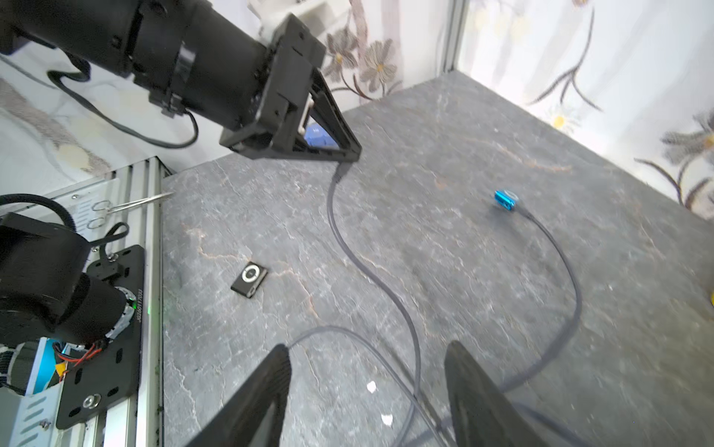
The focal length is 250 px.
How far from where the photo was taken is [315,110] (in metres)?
0.185

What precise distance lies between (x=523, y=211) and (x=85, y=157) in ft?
2.550

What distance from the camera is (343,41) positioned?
547 mm

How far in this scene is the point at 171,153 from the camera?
534 mm

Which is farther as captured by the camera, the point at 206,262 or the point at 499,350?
the point at 206,262

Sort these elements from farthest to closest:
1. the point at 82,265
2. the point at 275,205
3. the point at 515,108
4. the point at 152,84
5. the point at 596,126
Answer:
the point at 515,108, the point at 596,126, the point at 275,205, the point at 82,265, the point at 152,84

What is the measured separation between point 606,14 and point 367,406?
623mm

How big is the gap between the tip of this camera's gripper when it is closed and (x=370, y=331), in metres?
0.216

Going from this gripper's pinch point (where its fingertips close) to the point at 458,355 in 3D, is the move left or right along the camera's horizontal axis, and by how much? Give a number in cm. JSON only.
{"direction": "right", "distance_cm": 3.0}

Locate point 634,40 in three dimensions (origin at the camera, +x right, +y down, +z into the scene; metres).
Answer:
(0.411, -0.248, 0.377)

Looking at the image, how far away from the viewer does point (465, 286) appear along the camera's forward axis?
0.320m

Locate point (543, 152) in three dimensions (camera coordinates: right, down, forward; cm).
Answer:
(32.4, -10.7, 45.1)

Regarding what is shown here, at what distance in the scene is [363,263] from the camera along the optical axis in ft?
1.151

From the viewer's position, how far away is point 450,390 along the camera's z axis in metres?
0.072

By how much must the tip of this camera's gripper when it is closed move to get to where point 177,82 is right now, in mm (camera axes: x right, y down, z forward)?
(-98, -117, 38)

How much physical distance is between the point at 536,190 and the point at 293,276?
39.5 cm

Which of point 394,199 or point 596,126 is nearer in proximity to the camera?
point 394,199

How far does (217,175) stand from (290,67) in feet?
1.362

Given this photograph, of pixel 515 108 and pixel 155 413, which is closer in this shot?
pixel 155 413

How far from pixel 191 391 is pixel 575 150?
66.0 cm

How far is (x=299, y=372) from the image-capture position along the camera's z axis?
27.8cm

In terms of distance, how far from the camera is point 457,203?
1.309 ft

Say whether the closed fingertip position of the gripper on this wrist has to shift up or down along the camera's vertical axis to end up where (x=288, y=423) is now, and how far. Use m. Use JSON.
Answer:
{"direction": "down", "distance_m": 0.143}

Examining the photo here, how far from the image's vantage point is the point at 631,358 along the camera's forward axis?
0.262 meters

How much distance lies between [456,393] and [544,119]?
0.629 m

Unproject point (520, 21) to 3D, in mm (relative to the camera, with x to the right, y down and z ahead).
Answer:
(317, -365, 502)

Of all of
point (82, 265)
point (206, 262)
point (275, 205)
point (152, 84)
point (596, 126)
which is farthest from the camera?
point (596, 126)
